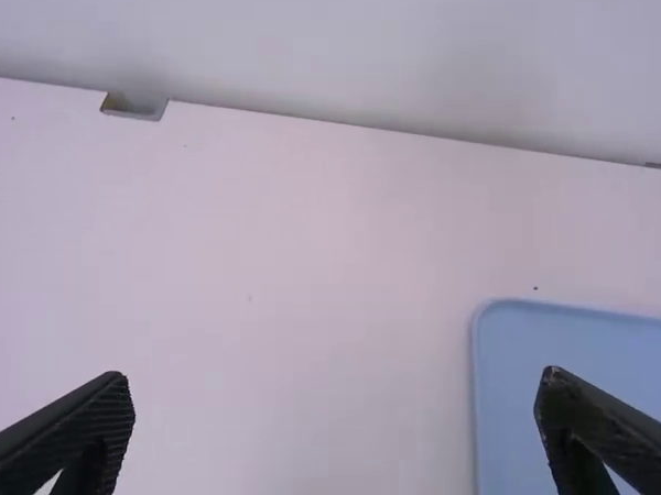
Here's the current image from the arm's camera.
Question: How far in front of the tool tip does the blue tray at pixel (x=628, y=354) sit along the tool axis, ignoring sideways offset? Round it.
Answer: 21 cm

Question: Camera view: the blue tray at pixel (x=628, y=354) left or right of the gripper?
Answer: right

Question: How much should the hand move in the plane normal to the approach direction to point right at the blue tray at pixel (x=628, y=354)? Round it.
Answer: right 25 cm and down 17 cm

